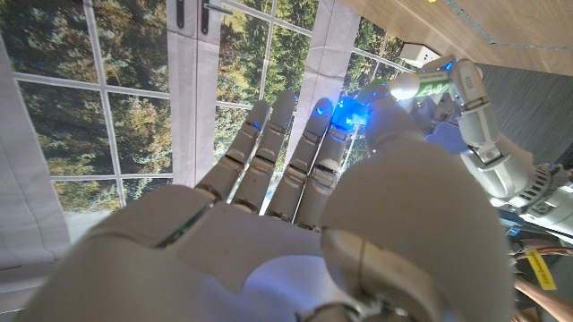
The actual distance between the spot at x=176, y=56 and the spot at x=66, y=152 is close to 304 millimetres.
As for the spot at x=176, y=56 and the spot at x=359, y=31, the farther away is the spot at x=359, y=31.
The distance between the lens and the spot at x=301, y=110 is 628 millimetres.
